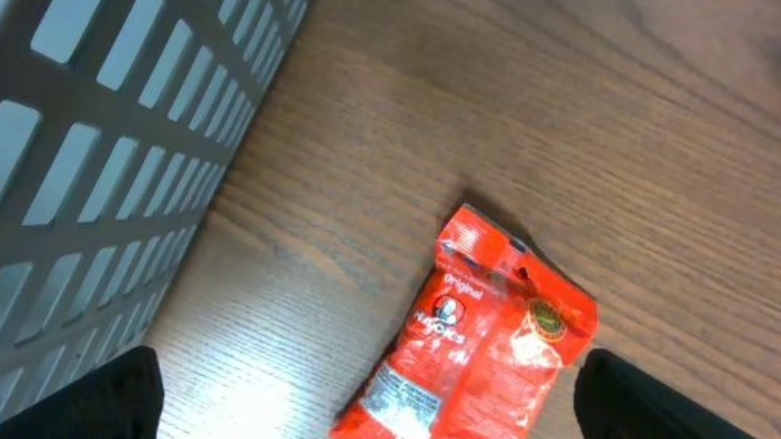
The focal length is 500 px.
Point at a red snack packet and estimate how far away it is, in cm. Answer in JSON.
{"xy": [500, 324], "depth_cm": 28.9}
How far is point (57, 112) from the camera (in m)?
0.104
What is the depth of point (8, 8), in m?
0.077
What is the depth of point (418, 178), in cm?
32.7
